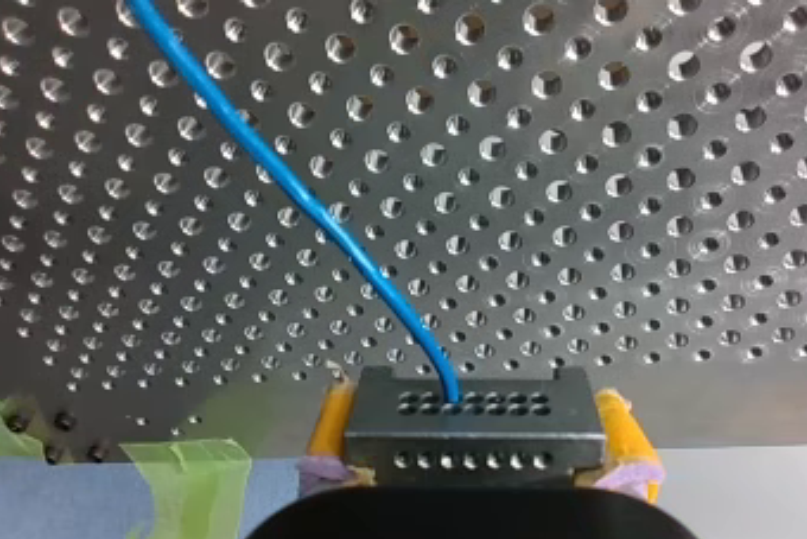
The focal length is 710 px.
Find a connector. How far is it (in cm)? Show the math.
Location: (471, 447)
Edges: (345, 424), (601, 430)
Size in pixels = √((601 − 345)² + (430 − 424)²) = 256 px
Physical size ≈ 4.1 cm
Distance = focal length × physical size ÷ size in pixels = 710 × 4.1 ÷ 256 = 11.4 cm
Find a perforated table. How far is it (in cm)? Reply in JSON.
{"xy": [694, 179], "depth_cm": 23.9}
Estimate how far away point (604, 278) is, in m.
0.274
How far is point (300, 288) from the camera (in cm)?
29.3
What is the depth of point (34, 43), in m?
0.226
